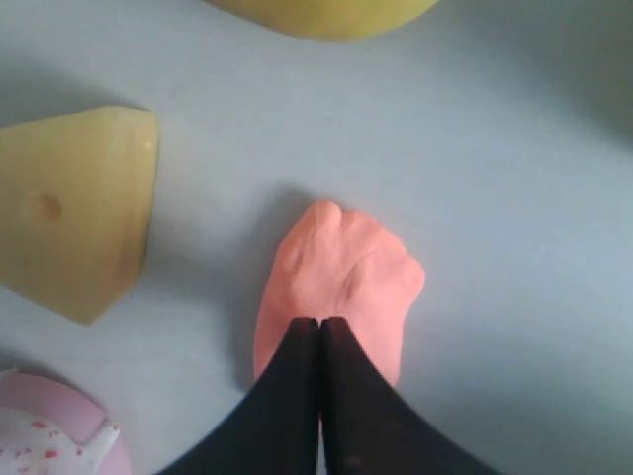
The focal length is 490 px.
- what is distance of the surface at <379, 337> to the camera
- About 142 mm.
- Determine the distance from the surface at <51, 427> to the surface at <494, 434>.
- About 135 mm.
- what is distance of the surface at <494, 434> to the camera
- About 158 mm.
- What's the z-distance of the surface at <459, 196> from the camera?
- About 144 mm.
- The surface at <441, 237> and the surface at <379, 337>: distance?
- About 35 mm.
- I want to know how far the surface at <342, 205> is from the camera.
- About 147 mm.
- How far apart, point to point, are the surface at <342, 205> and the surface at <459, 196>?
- About 34 mm.
